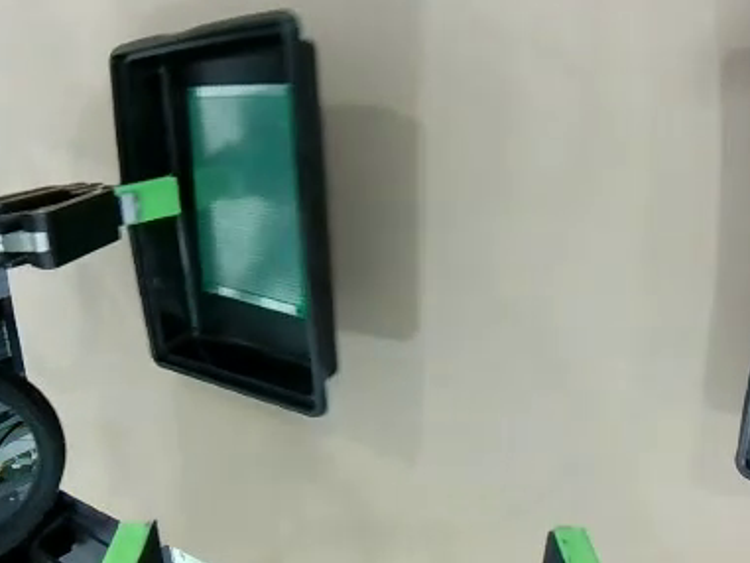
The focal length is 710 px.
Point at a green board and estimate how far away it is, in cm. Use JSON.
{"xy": [239, 121], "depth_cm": 34.8}
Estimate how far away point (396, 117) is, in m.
0.335
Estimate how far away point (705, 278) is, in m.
0.271
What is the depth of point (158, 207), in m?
0.373
